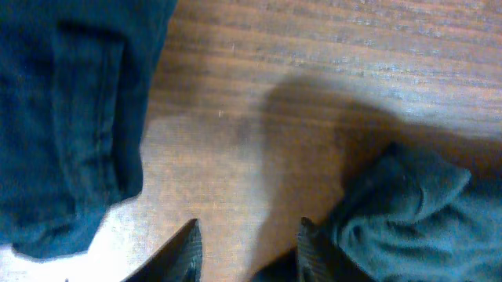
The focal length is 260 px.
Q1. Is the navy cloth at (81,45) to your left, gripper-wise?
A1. yes

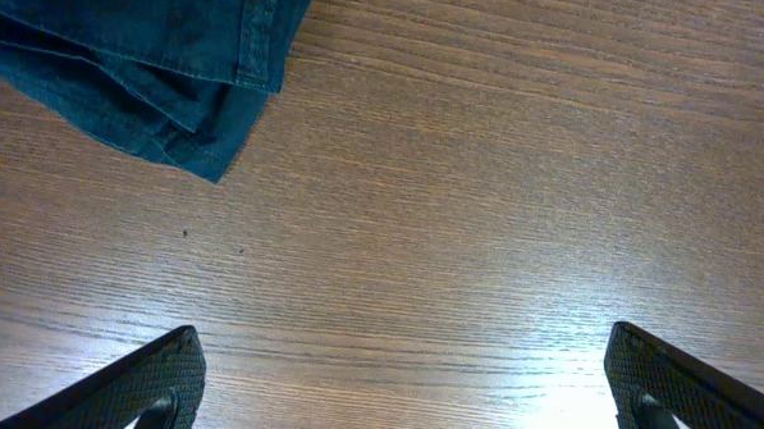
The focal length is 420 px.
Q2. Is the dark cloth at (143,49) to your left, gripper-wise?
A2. yes

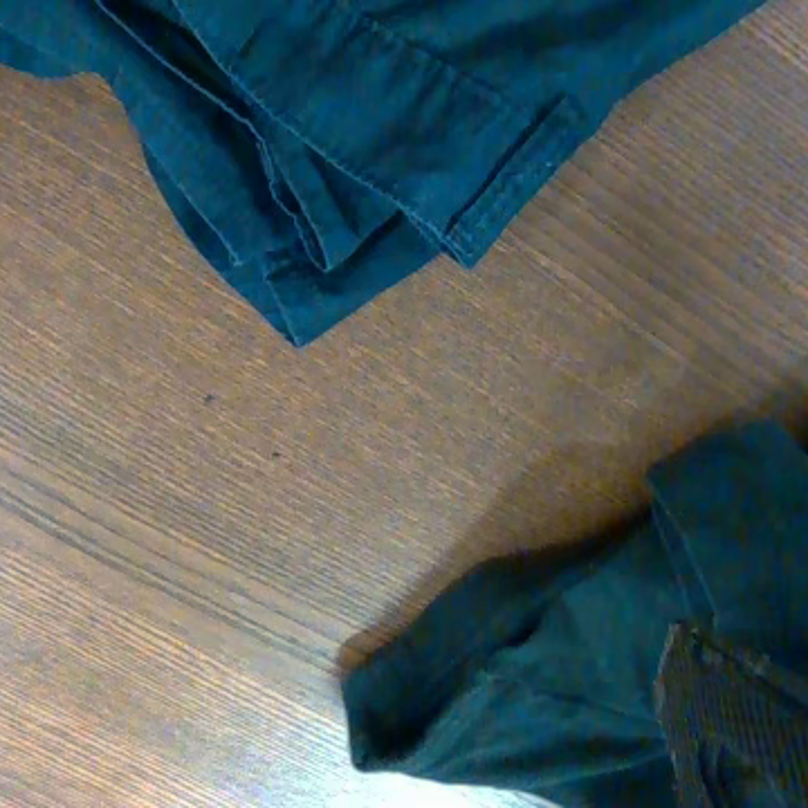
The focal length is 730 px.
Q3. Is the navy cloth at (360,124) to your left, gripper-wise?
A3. no

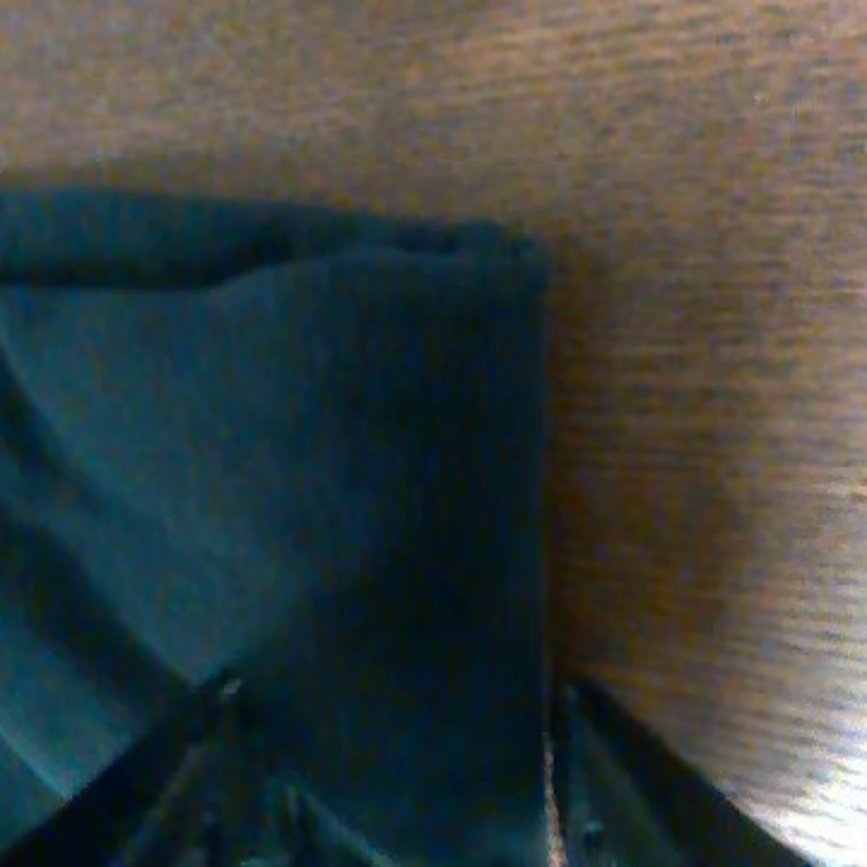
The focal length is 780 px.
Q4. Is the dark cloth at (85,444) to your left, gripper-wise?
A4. yes

